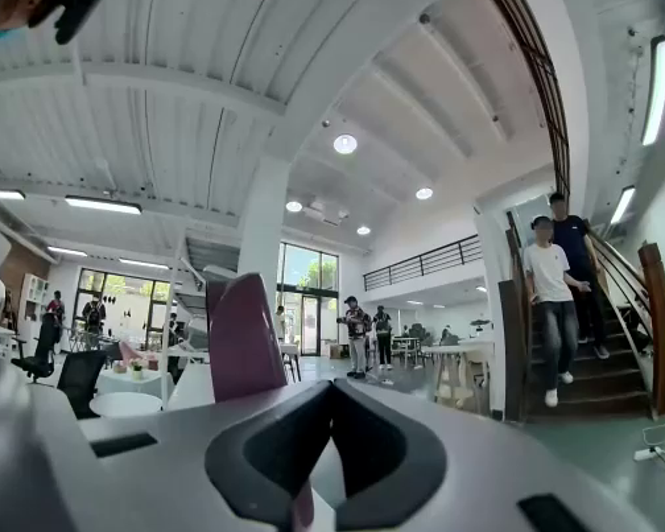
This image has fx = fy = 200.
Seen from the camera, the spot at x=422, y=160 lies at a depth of 19.2 ft.
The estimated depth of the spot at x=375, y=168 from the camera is 20.1 ft.
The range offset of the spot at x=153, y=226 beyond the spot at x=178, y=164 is 3.6 ft.
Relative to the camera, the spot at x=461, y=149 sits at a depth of 17.5 ft.
